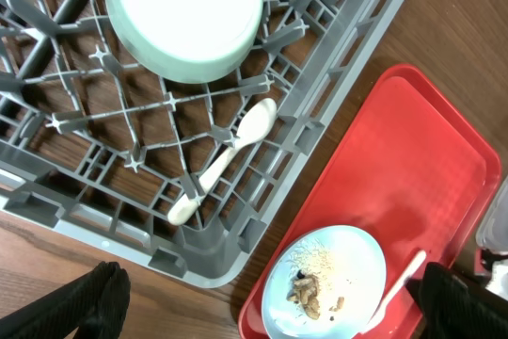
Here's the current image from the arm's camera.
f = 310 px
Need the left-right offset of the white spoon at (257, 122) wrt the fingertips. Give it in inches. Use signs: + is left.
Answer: +0.7
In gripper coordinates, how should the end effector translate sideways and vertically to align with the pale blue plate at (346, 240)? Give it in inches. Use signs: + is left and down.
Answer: (-3.7, +7.5)
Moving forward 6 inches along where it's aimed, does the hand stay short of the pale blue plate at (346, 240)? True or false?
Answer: true
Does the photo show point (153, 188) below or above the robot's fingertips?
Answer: above
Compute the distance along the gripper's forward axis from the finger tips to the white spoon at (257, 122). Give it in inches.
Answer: 8.6
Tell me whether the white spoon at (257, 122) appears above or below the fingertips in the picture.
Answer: above
